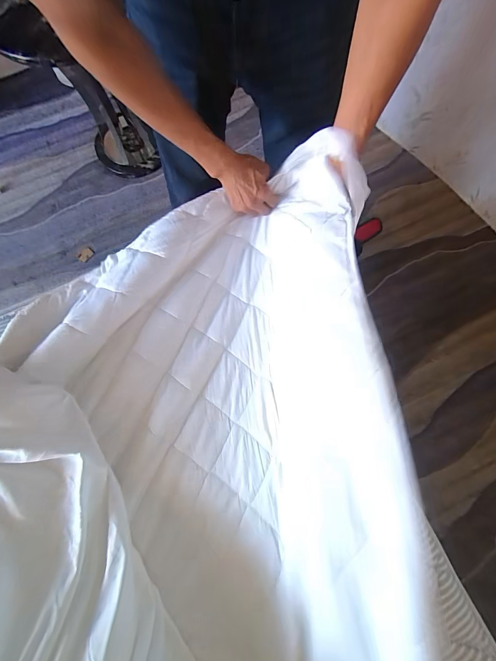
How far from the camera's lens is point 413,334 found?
1223mm

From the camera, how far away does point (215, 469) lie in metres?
0.583

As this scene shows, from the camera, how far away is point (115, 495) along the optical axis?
0.559 metres

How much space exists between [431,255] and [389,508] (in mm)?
1162

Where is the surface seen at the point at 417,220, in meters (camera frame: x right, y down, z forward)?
(0.722, -0.468, 1.263)

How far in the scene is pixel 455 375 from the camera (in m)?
1.156

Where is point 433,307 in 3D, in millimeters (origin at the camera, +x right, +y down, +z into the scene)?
(764, -93, 1221)

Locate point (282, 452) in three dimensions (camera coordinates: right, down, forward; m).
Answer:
(0.065, 0.231, 0.551)

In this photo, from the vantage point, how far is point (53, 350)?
578 millimetres

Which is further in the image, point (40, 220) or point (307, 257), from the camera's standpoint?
point (40, 220)

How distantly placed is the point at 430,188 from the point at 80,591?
5.508 feet

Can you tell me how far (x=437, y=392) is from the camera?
45.39 inches

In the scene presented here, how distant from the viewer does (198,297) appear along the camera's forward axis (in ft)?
2.076

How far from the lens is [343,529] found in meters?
0.436

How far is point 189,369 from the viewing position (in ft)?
2.045

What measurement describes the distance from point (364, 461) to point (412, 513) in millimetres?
80

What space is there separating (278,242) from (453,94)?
757 mm

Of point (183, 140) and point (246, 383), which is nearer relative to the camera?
point (183, 140)

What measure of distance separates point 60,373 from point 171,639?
516 millimetres

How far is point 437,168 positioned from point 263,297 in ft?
2.785

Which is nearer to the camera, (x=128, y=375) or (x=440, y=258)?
(x=128, y=375)
